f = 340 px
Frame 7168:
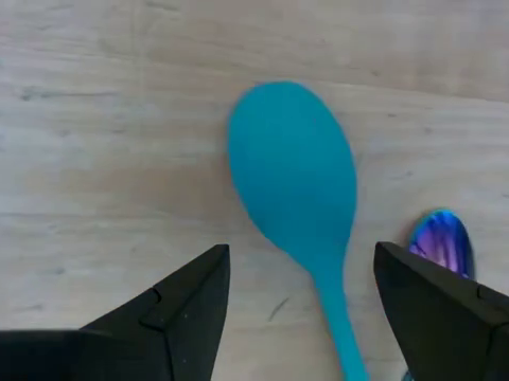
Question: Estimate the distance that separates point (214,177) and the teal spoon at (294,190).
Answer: ~26 mm

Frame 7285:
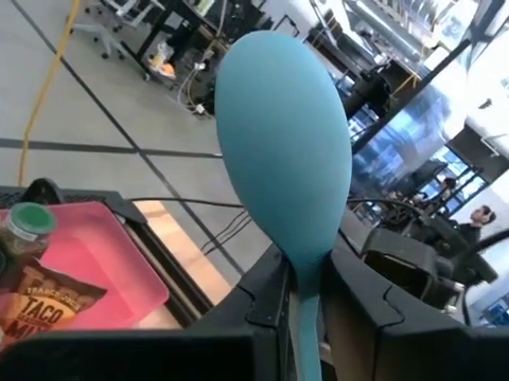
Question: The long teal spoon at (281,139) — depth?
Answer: ~81 mm

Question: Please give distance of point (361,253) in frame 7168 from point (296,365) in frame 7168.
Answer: ~59 mm

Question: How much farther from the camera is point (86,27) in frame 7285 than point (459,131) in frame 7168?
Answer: 3565 mm

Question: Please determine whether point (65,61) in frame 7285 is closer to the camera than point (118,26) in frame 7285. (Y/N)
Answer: Y

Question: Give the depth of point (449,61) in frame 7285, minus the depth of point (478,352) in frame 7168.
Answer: 661 mm

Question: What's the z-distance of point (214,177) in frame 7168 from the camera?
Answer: ~109 mm

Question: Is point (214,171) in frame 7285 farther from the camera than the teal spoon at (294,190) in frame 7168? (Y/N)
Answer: Y

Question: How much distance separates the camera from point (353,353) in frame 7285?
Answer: ~72 mm

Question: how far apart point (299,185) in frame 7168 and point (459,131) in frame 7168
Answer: ~60 mm

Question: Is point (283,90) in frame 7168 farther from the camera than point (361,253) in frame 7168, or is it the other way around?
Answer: Point (361,253) in frame 7168

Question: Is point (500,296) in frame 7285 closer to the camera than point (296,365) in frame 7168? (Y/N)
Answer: N

